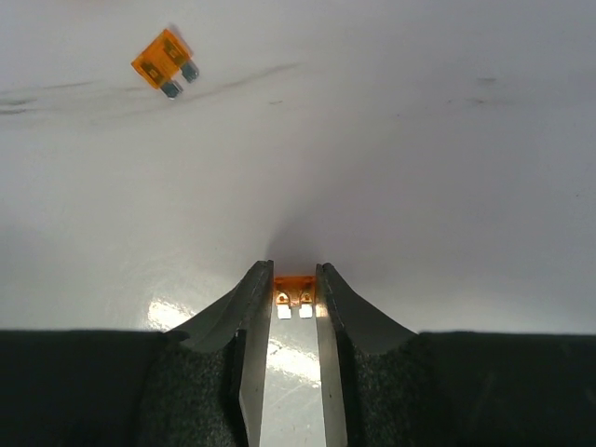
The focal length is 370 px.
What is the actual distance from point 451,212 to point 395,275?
0.03m

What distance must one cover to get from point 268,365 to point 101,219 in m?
0.09

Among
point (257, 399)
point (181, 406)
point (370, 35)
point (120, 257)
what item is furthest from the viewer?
point (120, 257)

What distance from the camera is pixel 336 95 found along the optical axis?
0.14 m

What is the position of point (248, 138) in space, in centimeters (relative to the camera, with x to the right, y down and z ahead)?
(-2.0, -3.3, 14.0)

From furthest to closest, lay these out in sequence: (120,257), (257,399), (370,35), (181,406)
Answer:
(120,257) > (370,35) > (257,399) > (181,406)

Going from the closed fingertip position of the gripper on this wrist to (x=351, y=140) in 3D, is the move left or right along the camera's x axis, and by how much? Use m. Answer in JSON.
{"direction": "right", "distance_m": 0.025}

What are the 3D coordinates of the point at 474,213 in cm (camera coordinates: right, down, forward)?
(6.9, -0.5, 14.5)

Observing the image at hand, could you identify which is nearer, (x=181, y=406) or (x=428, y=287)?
(x=181, y=406)

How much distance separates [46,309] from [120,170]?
7.3 cm

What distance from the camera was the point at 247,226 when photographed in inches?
5.82

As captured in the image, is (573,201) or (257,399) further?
(573,201)

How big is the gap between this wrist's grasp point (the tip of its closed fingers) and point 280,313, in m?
0.02

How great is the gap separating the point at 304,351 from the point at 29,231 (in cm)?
12.6

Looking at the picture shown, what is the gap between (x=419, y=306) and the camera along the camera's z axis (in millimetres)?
155

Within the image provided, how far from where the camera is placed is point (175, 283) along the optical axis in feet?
0.51

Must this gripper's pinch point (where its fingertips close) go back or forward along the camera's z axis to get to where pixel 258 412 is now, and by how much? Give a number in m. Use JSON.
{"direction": "back", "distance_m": 0.052}

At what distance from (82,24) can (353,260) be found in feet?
0.44

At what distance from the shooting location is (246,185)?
5.67 inches

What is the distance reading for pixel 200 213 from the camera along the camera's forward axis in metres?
0.15

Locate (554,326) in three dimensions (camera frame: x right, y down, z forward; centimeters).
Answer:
(10.9, 4.3, 15.6)

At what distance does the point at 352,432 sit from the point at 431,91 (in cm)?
11.8

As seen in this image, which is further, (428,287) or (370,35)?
(428,287)

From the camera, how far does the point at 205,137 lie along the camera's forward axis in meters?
0.14

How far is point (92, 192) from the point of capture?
0.15 meters

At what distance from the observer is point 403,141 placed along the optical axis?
13.9 centimetres

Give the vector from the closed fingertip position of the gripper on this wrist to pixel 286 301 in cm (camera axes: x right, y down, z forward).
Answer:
(0.0, 1.4, 0.4)
